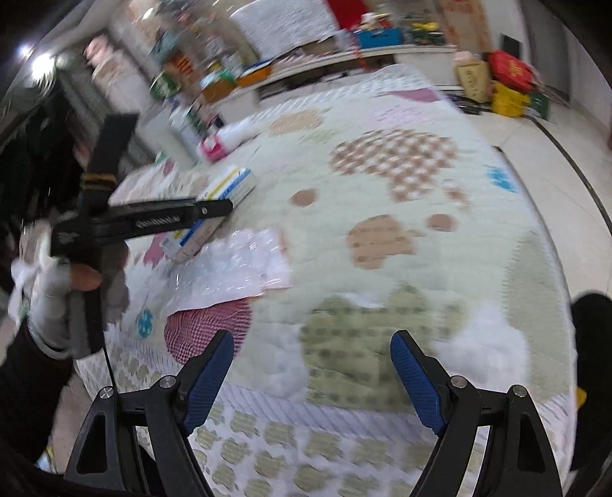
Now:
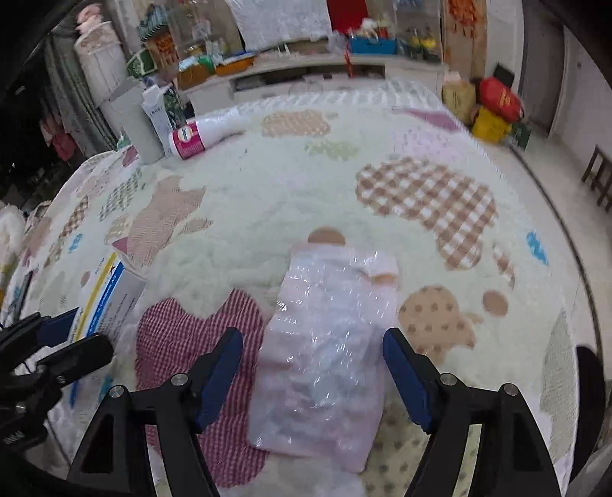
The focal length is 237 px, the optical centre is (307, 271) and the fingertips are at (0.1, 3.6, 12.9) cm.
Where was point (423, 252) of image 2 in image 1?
[376, 194]
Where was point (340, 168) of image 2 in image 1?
[323, 149]
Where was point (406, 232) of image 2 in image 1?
[364, 182]
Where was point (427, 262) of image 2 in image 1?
[377, 199]
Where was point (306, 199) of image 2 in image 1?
[293, 175]
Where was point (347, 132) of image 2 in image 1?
[335, 121]
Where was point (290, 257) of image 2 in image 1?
[274, 215]
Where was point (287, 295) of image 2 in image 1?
[266, 240]
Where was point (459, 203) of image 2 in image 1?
[418, 154]
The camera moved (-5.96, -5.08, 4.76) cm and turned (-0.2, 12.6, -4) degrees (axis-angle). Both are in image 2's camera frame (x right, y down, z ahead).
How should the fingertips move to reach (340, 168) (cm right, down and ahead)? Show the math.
In image 1: (323, 149)
Lens distortion: noticeable, but triangulation still works here
With the camera's turn undone = (323, 149) rotated by (0.2, -12.6, 4) degrees = (279, 147)
Shift in x = 279 − 340 = -61 px
Pixels from centre = 279 − 307 = -28 px
Depth = (focal length × move right − pixels from centre × move ahead) / shift = (237 × (-5.96) − (-28) × 4.76) / (-61) = (-1412.52 − (-133.28)) / (-61) = -1279.24 / (-61) = 21.0 cm
Right of the camera ≈ 3.2 cm
Down from the camera ≈ -9.9 cm
Offset = (right, down, depth) − fingertips = (3.2, -9.9, 21.0) − (0.1, 3.6, 12.9) = (3.1, -13.5, 8.1) cm
Between the fingers? no
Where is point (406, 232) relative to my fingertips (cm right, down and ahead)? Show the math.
In image 1: (364, 182)
Lens distortion: small
With the camera's turn undone = (364, 182) rotated by (0.2, -12.6, 4) degrees = (317, 186)
Shift in x = 317 − 406 = -89 px
Pixels from centre = 317 − 307 = 10 px
Depth = (focal length × move right − pixels from centre × move ahead) / shift = (237 × (-5.96) − 10 × 4.76) / (-89) = (-1412.52 − 47.6) / (-89) = -1460.12 / (-89) = 16.4 cm
Right of the camera ≈ 7.3 cm
Down from the camera ≈ -3.0 cm
Offset = (right, down, depth) − fingertips = (7.3, -3.0, 16.4) − (0.1, 3.6, 12.9) = (7.2, -6.6, 3.5) cm
Between the fingers? no
